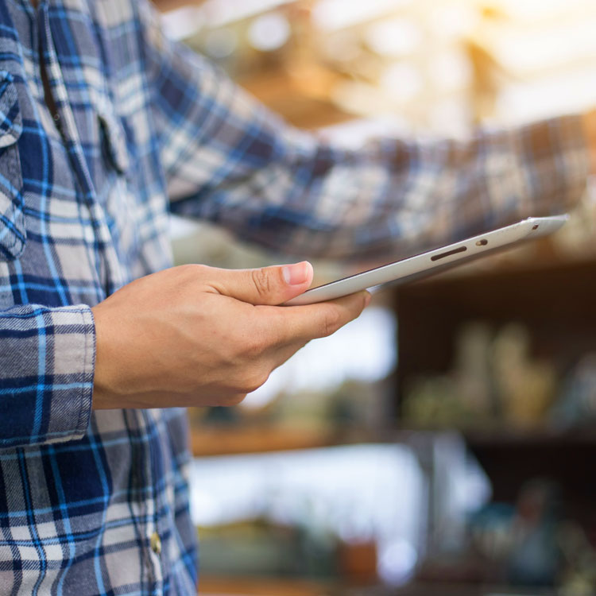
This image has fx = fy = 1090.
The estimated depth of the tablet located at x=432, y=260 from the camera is six hundred forty-eight millimetres.
